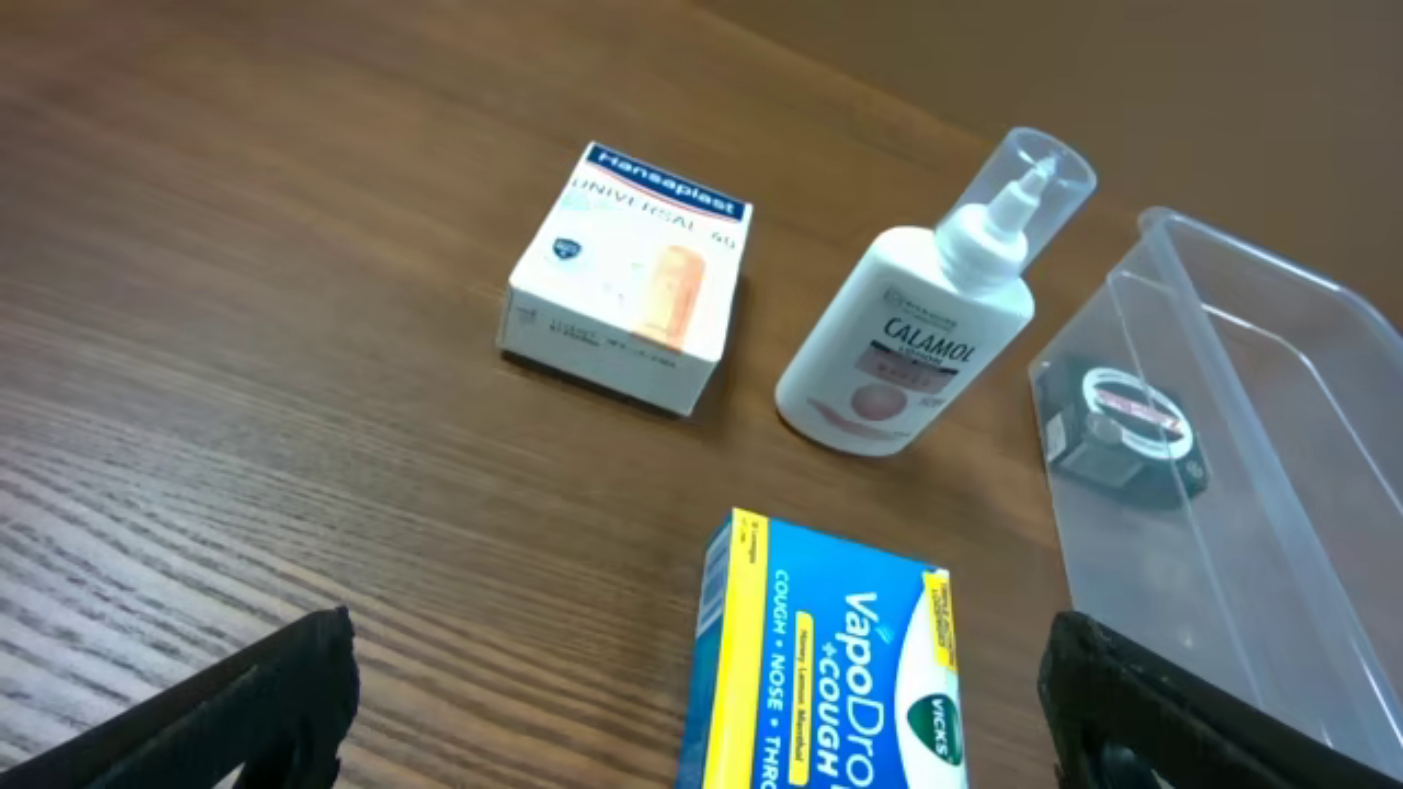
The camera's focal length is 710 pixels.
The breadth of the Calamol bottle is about 60 millimetres.
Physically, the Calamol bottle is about 140 millimetres in length.
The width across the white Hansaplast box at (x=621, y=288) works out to 78 millimetres.
